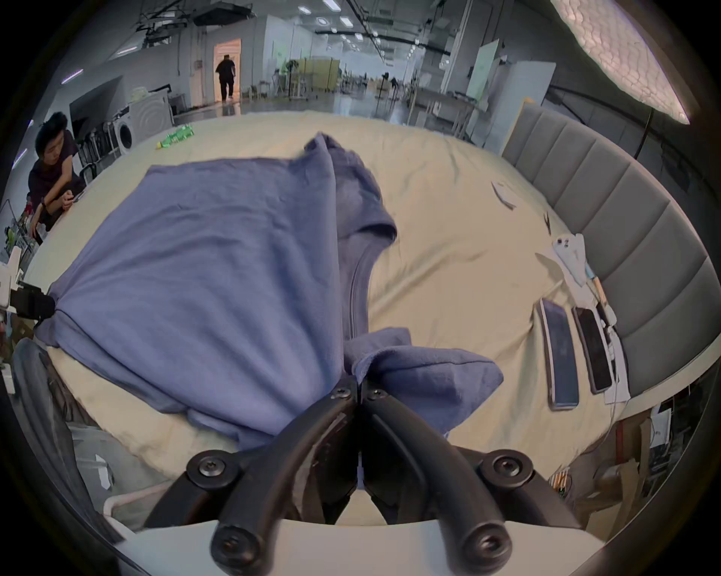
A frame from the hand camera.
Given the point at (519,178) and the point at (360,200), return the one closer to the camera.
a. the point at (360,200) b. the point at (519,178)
a.

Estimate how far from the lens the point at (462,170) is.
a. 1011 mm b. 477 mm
b.

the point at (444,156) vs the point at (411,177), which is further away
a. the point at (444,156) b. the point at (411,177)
a.

